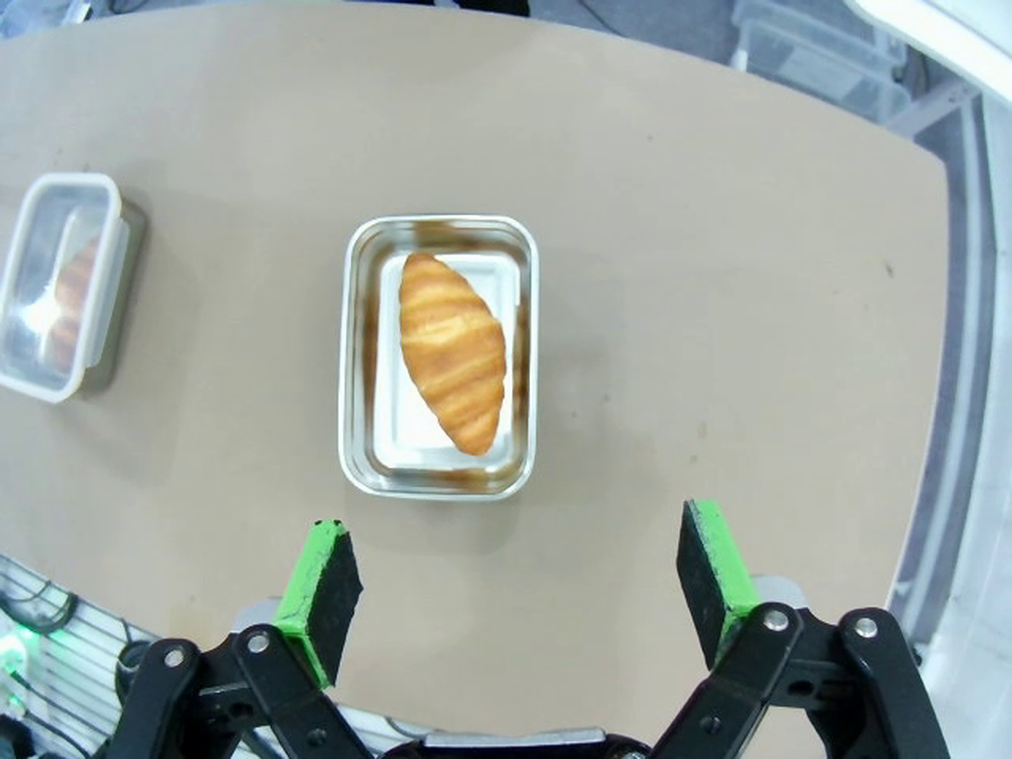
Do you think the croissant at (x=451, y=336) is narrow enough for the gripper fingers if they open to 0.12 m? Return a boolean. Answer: True
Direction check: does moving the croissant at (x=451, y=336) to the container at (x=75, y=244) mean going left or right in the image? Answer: Left.
